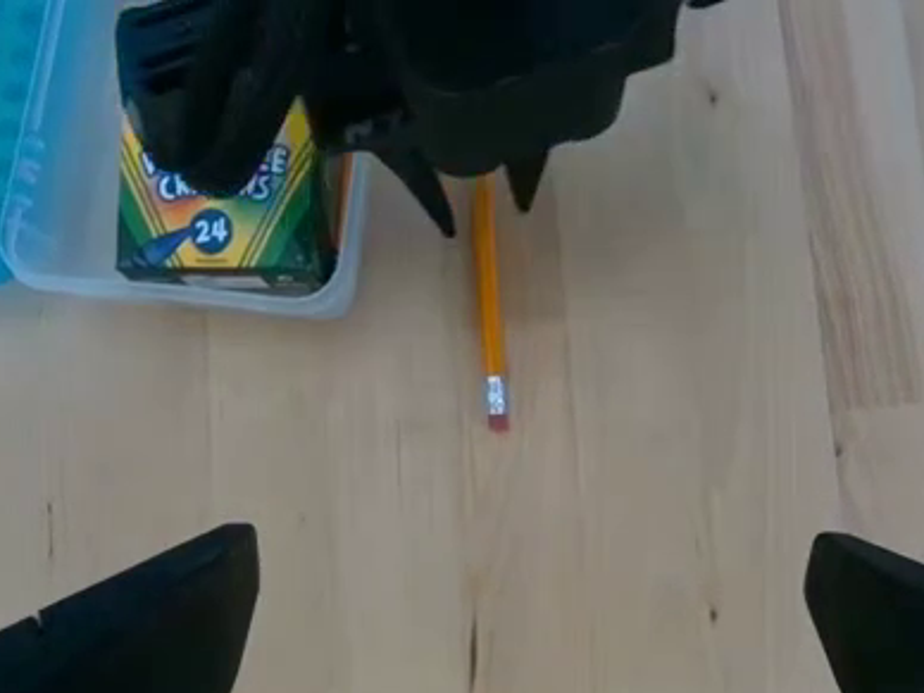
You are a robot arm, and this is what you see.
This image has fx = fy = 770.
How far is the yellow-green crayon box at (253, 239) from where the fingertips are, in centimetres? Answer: 20.2 centimetres
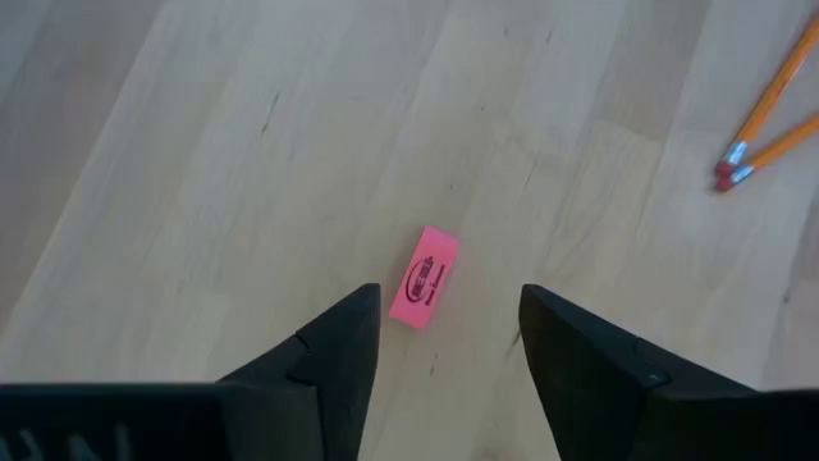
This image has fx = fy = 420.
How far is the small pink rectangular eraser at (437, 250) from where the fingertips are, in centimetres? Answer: 10.5 centimetres
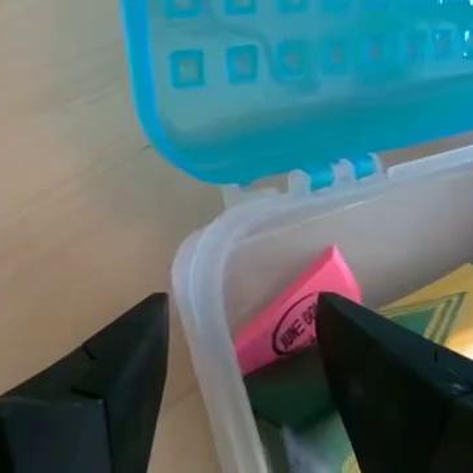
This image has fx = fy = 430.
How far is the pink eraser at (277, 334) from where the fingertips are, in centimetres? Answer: 2.2 centimetres
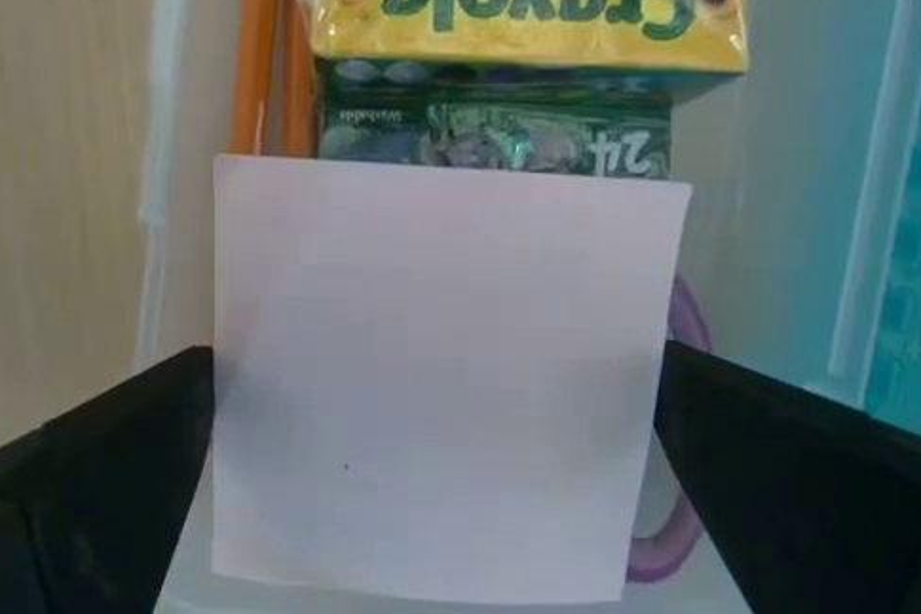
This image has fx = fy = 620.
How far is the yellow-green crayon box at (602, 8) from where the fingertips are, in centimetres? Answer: 6.7 centimetres
